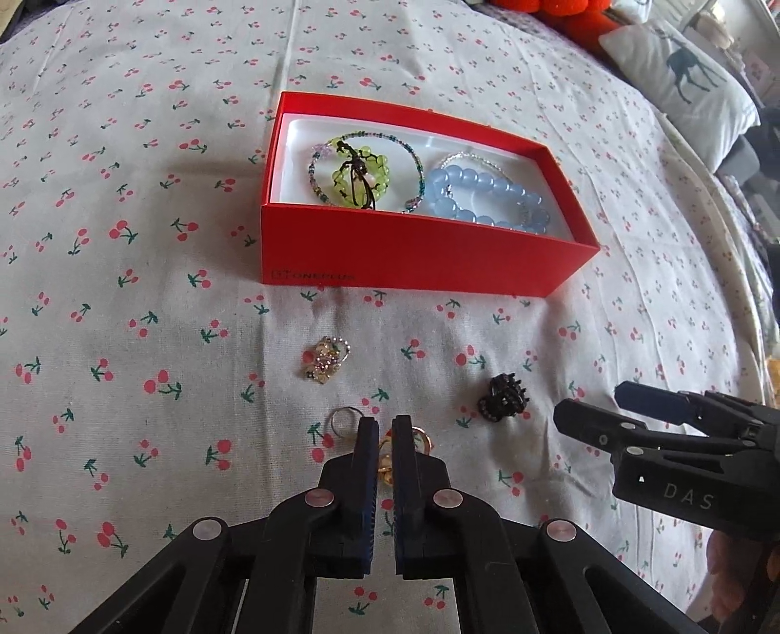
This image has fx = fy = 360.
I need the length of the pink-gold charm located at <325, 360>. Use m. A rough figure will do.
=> 0.03 metres
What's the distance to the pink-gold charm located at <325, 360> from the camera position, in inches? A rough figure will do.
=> 7 inches
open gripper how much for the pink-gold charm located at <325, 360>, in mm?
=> 16 millimetres
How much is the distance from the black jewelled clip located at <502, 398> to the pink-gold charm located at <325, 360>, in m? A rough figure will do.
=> 0.09 metres
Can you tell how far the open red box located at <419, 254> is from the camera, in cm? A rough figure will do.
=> 16 centimetres
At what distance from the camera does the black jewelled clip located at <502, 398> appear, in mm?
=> 173 millimetres
